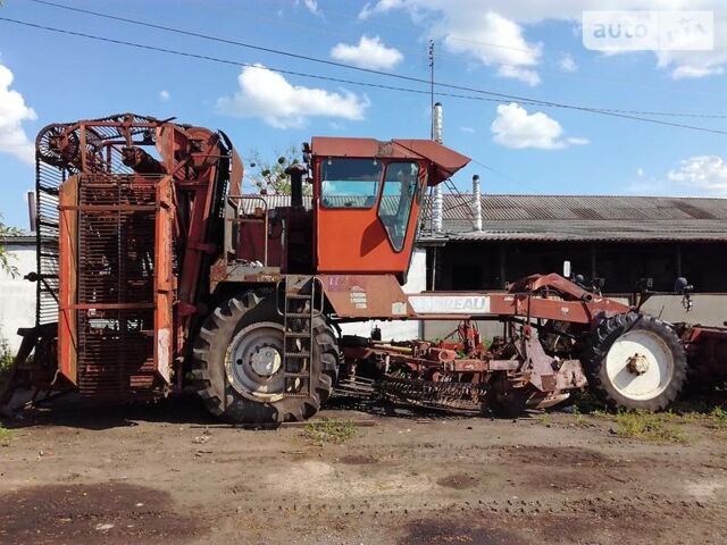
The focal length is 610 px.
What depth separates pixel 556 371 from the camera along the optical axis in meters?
7.59

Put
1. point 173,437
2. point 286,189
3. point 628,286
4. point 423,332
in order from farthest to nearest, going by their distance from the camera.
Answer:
point 286,189, point 628,286, point 423,332, point 173,437

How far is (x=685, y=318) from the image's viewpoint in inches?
653

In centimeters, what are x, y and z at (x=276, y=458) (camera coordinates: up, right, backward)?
(-176, -82, -583)

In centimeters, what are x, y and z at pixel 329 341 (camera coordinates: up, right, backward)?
(-79, -39, -710)

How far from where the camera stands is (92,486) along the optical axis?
507cm

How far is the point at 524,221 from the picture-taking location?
74.3 feet

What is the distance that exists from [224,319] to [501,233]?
11963 mm

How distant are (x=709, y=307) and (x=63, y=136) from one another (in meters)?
15.9

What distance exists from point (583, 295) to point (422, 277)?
20.8ft

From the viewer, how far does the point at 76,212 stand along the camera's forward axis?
669cm

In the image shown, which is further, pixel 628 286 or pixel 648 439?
pixel 628 286

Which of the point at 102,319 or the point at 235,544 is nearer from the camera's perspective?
the point at 235,544

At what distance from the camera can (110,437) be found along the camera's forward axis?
21.5 feet

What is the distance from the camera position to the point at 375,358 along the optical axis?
791 cm

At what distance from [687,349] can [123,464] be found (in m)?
7.20

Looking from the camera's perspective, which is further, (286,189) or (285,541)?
(286,189)

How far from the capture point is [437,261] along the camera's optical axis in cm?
1841

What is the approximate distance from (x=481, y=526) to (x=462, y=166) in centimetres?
450

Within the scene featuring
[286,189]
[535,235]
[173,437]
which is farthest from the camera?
[286,189]

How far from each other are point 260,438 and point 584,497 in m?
3.29

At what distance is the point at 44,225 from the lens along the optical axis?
7289 millimetres

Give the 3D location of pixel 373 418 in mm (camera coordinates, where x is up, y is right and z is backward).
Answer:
(-1769, 117, -7453)
